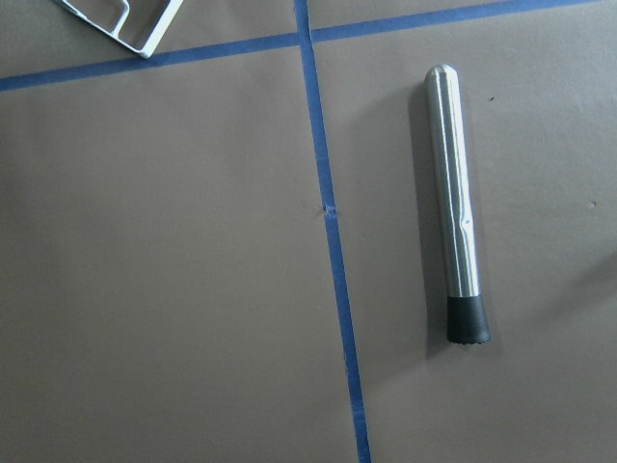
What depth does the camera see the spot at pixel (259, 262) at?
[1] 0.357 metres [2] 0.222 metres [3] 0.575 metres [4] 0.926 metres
[1]
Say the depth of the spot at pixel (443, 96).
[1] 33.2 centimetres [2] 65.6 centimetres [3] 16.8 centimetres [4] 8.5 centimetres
[1]
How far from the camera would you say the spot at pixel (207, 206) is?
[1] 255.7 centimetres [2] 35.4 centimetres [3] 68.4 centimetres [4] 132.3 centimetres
[2]
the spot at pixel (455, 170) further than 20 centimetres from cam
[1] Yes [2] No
[1]
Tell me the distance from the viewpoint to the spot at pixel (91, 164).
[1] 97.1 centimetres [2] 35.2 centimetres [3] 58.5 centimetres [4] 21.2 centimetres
[2]
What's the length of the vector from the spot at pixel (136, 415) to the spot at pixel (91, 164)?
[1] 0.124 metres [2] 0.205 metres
[2]
